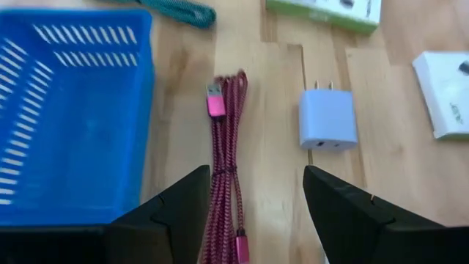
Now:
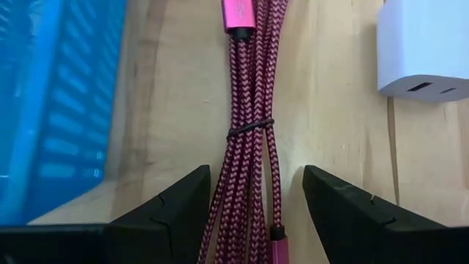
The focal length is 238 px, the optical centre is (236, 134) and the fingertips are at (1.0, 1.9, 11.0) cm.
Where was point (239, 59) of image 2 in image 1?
[216, 132]
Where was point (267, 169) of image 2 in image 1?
[234, 196]
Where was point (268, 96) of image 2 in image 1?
[233, 153]
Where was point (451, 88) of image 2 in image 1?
[337, 144]
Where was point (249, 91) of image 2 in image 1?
[222, 149]
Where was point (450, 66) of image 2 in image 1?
[336, 132]
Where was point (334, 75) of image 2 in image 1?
[275, 135]
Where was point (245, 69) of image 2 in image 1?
[219, 137]
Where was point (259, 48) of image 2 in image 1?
[227, 125]
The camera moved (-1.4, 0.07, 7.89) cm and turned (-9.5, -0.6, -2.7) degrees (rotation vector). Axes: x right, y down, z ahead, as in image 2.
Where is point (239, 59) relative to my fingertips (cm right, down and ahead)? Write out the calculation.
Same point in image 1: (216, 132)
Lens distortion: small
Without the rotation = (216, 132) rotated by (9.5, 0.6, 2.7) degrees = (219, 91)
Parallax in y = 91 − 59 = 32 px
Pixels from centre = 91 − 134 = -43 px
Depth = (focal length × move down − pixels from centre × move ahead) / parallax = (238 × 0.07 − (-43) × 7.89) / 32 = (16.66 − (-339.27)) / 32 = 355.93 / 32 = 11.1 cm
Right of the camera = (x − centre x) × depth / focal length = (239 − 236) × 11.1 / 238 = 0.1 cm
Down from the camera = (y − centre y) × depth / focal length = (59 − 134) × 11.1 / 238 = -3.5 cm
Offset = (right, down, depth) − fingertips = (0.1, -3.5, 11.1) − (1.0, 1.9, 11.0) = (-0.9, -5.4, 0.1) cm
Between the fingers? no
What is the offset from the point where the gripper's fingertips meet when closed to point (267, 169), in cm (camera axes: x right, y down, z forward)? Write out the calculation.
Same point in image 1: (234, 196)
Lens distortion: small
Without the rotation = (234, 196) rotated by (9.5, 0.6, 2.7) degrees = (235, 155)
Parallax in x = 235 − 267 = -32 px
Pixels from centre = 235 − 236 = -1 px
Depth = (focal length × move right − pixels from centre × move ahead) / parallax = (238 × (-1.4) − (-1) × 7.89) / (-32) = (-333.2 − (-7.89)) / (-32) = -325.31 / (-32) = 10.2 cm
Right of the camera = (x − centre x) × depth / focal length = (267 − 236) × 10.2 / 238 = 1.3 cm
Down from the camera = (y − centre y) × depth / focal length = (169 − 134) × 10.2 / 238 = 1.5 cm
Offset = (right, down, depth) − fingertips = (1.3, 1.5, 10.2) − (1.0, 1.9, 11.0) = (0.3, -0.4, -0.8) cm
Between the fingers? yes
